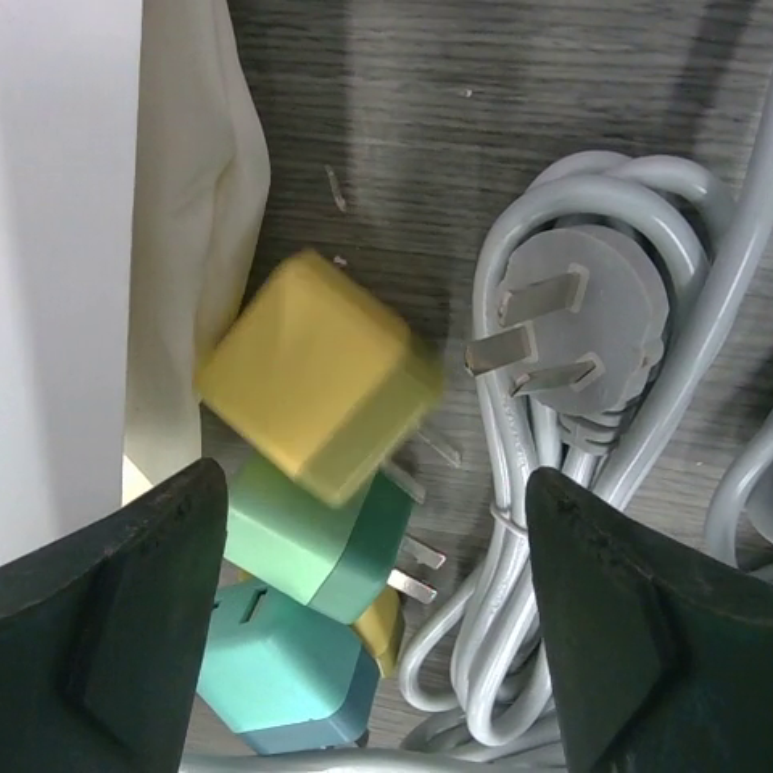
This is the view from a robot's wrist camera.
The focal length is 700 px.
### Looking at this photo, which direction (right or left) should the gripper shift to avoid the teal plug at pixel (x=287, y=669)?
right

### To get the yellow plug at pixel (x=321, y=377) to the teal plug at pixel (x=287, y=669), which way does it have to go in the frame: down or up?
down

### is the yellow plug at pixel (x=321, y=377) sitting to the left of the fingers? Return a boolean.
True

